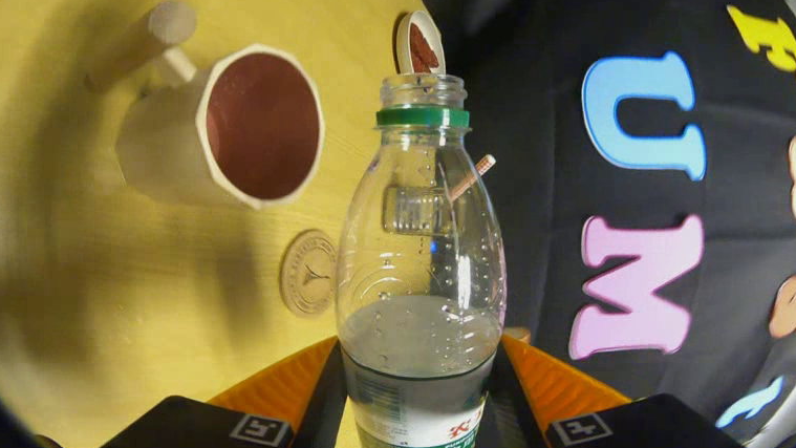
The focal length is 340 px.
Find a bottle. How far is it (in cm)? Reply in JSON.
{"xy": [420, 277], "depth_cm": 9.8}
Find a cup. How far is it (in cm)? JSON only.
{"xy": [219, 141], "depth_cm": 19.2}
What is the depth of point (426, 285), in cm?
9.7
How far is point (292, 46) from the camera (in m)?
0.312
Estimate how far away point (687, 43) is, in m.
0.575
